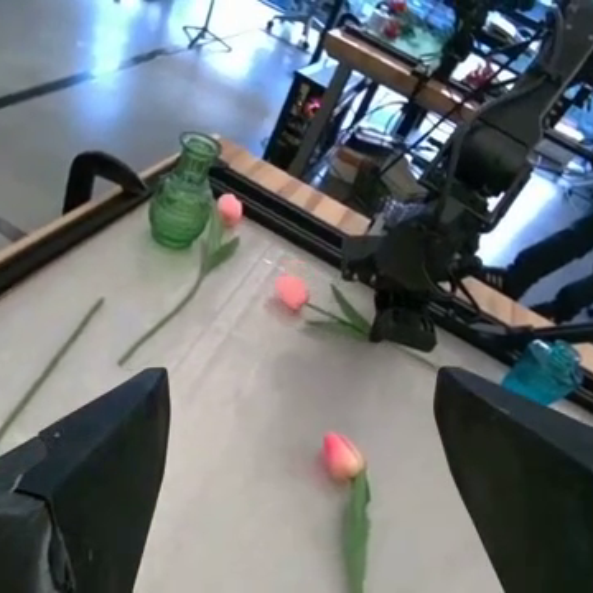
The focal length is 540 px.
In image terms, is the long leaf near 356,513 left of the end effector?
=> no
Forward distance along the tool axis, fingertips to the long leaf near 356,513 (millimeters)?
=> 273 millimeters along the approach axis.
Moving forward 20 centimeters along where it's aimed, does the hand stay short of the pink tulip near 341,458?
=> yes
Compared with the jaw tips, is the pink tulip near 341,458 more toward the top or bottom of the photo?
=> The pink tulip near 341,458 is nearer the bottom of the photo than the jaw tips.
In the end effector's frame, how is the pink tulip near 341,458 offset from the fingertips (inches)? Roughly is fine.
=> The gripper should go 3 inches to the right, 9 inches down and 12 inches forward.
